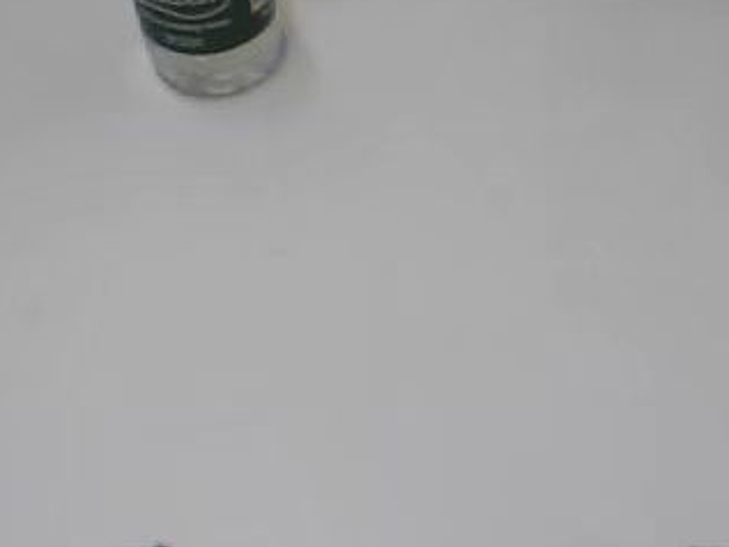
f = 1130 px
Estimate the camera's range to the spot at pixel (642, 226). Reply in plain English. Along the camera's viewing axis, the spot at pixel (642, 226) is 43.6 centimeters out.
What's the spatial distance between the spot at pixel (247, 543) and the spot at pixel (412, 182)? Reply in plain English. From the spot at pixel (247, 543) to the spot at pixel (412, 182) it is 16.5 centimeters.
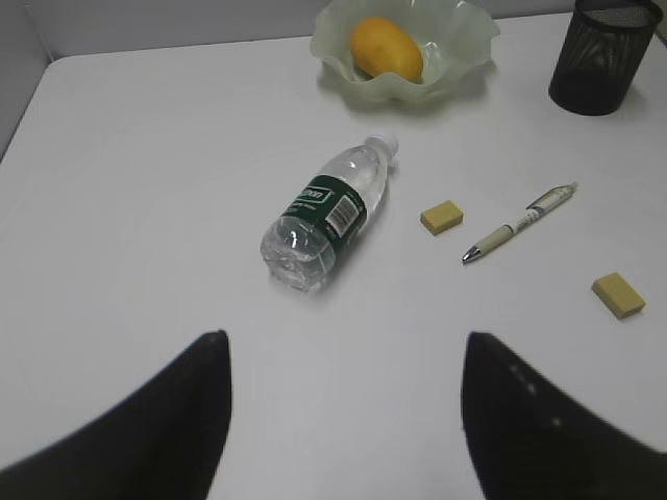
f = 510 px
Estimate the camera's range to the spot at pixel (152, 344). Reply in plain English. Along the camera's viewing axis, the spot at pixel (152, 344) is 39.2 centimeters out.
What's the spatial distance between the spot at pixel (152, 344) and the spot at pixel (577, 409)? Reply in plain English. From the spot at pixel (152, 344) to the spot at pixel (577, 409) it is 35.9 centimeters.
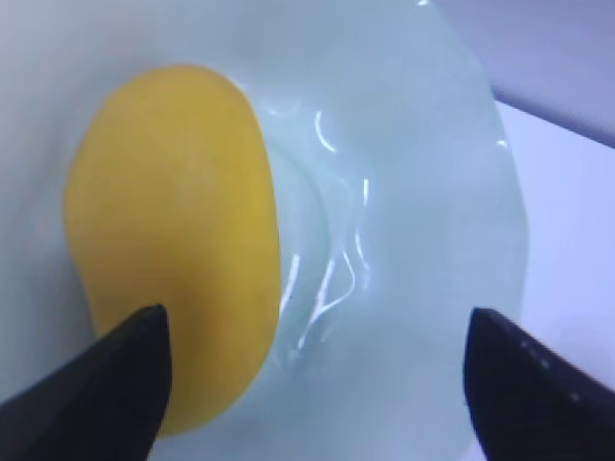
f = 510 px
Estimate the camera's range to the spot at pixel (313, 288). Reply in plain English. Along the camera's viewing axis, the spot at pixel (313, 288) is 22.2 centimeters out.
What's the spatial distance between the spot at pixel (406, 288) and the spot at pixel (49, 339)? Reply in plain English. From the spot at pixel (406, 288) to the spot at pixel (49, 339) it is 13.8 centimeters.
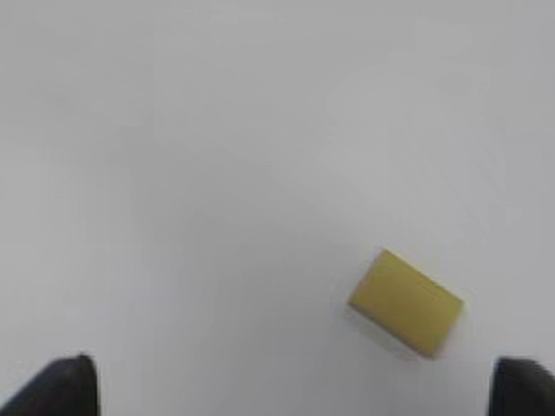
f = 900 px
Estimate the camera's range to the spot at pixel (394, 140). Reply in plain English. Along the camera's viewing axis, the spot at pixel (394, 140) is 31.5 centimeters out.
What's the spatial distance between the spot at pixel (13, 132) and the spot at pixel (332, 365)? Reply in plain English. From the spot at pixel (13, 132) to the spot at pixel (332, 365) it is 13.4 centimeters.
